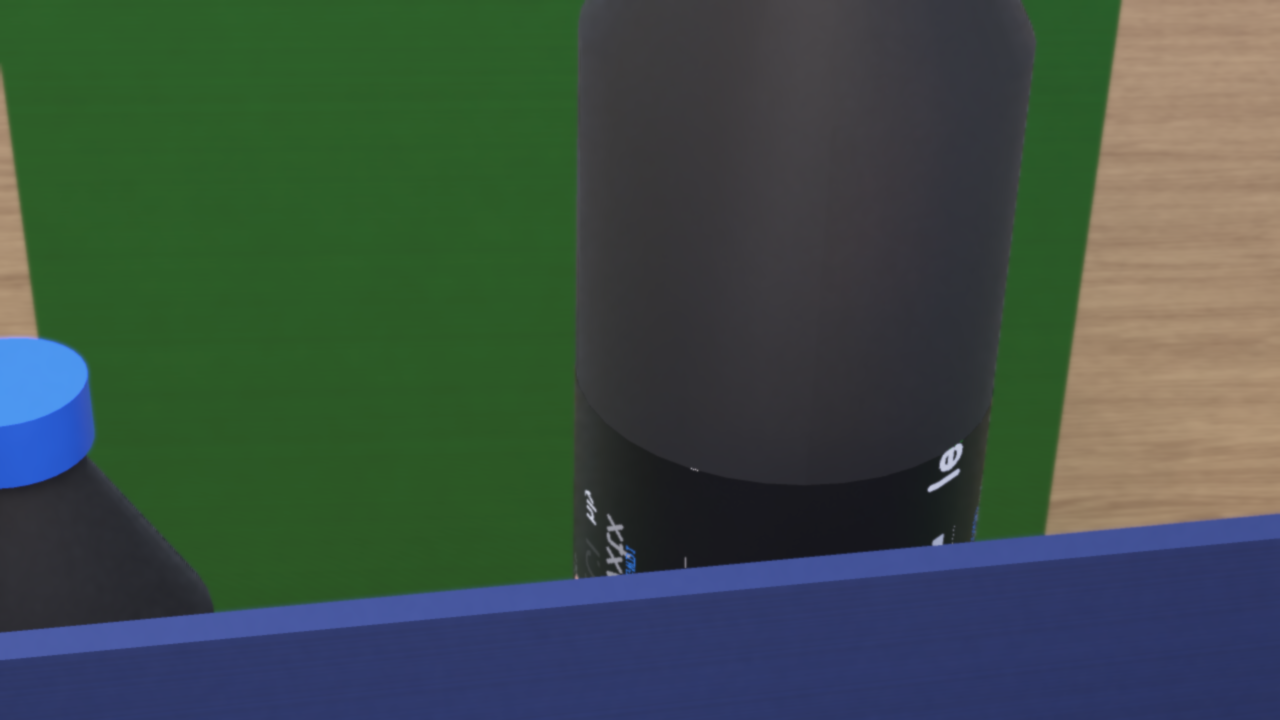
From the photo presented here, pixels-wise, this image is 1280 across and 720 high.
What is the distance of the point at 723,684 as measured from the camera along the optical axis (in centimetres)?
39.8

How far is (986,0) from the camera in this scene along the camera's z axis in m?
0.41

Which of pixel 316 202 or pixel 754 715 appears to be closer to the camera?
pixel 754 715

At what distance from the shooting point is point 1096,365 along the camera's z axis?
2.25 metres

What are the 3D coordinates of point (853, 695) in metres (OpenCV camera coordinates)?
(0.038, 0.060, 0.405)

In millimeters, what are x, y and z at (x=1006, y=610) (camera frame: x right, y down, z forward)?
(65, 44, 401)

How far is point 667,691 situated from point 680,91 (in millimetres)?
107

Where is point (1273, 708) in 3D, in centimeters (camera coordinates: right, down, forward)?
(11.9, 6.6, 42.6)

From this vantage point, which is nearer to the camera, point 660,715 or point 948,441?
point 660,715

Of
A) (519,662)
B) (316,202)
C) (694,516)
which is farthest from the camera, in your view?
(316,202)

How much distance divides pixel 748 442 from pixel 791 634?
2.09 inches

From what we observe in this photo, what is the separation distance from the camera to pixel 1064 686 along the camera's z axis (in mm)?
414

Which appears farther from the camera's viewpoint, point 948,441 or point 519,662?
point 948,441

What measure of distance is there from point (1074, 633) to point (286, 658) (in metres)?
0.14

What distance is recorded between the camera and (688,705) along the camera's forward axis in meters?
0.40

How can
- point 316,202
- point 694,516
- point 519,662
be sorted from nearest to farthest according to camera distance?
point 519,662, point 694,516, point 316,202

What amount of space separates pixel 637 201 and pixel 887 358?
0.06 meters

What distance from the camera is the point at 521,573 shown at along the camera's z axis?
177.2 cm

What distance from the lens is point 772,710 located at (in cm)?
40.4

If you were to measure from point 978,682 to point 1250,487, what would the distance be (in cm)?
174.4

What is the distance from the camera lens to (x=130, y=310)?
1.62m

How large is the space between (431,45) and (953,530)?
3.647 feet

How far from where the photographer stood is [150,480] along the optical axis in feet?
5.58
